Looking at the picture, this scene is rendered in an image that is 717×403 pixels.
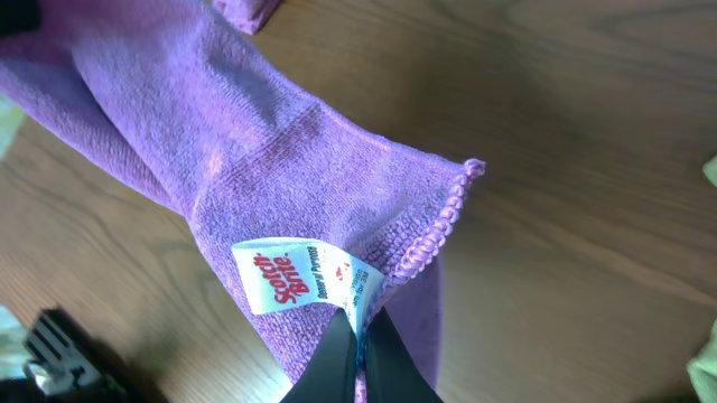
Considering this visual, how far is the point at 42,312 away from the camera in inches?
22.10

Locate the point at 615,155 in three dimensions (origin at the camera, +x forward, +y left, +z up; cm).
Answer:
(35.1, -25.4, 4.4)

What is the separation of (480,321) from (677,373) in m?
0.157

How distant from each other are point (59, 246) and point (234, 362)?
1.321ft

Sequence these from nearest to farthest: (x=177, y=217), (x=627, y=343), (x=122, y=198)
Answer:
(x=627, y=343) → (x=177, y=217) → (x=122, y=198)

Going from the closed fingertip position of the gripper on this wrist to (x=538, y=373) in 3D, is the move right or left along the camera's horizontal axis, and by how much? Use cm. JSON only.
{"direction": "right", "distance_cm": 16.9}

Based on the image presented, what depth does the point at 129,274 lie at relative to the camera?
536 millimetres

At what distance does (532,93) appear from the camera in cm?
39.3

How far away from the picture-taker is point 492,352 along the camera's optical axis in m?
0.350

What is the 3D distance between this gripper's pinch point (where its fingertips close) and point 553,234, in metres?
0.325

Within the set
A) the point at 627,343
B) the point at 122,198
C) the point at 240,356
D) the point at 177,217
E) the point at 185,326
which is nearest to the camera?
the point at 627,343

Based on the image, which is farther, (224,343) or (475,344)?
(224,343)

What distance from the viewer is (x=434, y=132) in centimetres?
42.1

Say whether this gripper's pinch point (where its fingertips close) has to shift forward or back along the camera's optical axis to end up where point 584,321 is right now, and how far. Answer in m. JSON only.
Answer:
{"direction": "forward", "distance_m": 0.235}

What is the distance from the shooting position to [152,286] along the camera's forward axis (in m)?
0.516

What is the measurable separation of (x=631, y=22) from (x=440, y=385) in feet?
1.380

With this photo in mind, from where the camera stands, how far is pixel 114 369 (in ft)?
1.657

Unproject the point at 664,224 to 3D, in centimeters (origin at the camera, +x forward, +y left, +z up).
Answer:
(32.6, -28.0, -2.2)

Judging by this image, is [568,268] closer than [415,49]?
Yes

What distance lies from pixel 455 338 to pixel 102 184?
599 mm

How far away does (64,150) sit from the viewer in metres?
0.661

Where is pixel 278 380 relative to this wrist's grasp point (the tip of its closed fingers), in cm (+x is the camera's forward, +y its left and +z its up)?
(32.5, 8.9, -17.5)

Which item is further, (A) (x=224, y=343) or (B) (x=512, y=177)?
(A) (x=224, y=343)

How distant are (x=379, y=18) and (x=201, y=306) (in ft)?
1.477

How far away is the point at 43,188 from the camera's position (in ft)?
2.159

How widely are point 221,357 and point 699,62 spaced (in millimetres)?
605

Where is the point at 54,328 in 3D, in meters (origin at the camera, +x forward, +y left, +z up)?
(0.548, 0.458, -0.197)
